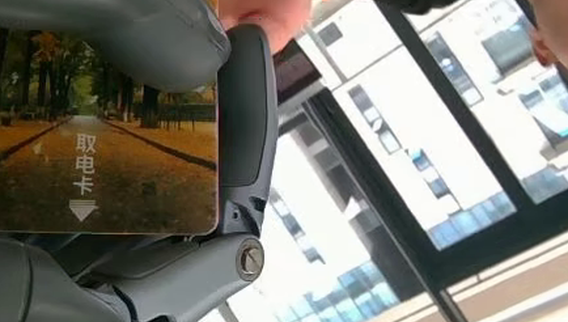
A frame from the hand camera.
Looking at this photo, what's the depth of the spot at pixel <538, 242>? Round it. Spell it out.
Three hundred thirty-nine centimetres.

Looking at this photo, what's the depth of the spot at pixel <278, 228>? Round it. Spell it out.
Three hundred ninety-seven centimetres.

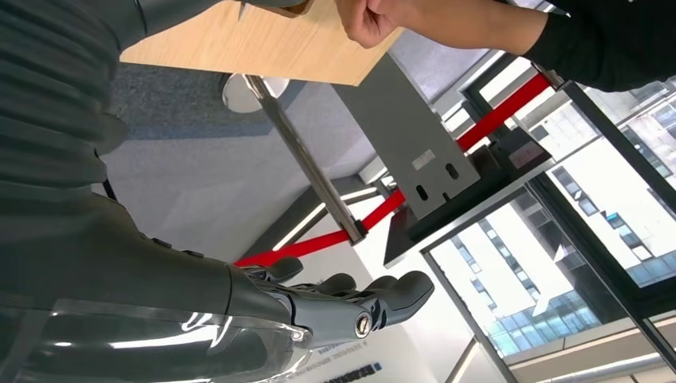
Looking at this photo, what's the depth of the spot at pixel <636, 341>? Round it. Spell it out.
Two hundred ninety-five centimetres.

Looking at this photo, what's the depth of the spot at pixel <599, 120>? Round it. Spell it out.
Two hundred seventy-six centimetres.

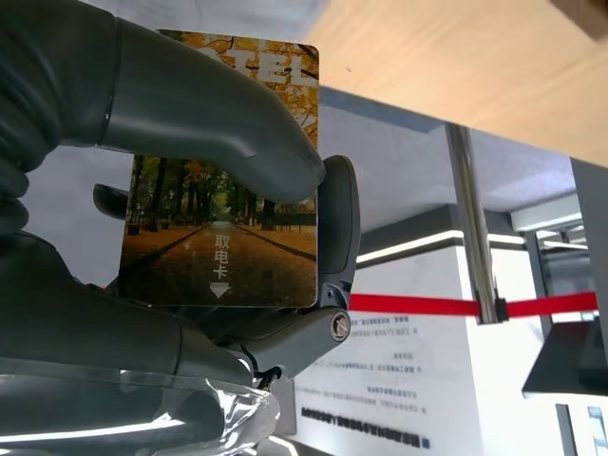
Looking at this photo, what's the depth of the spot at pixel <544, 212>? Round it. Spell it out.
Three hundred thirty-five centimetres.

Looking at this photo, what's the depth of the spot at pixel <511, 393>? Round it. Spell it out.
Two hundred ninety-four centimetres.

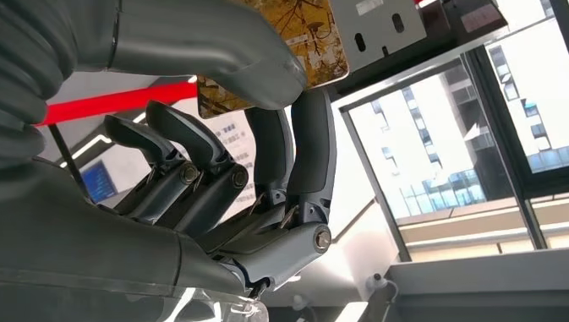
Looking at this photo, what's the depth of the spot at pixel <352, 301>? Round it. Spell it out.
Three hundred twenty-eight centimetres.

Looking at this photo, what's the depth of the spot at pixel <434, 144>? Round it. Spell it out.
Three hundred sixty-one centimetres.

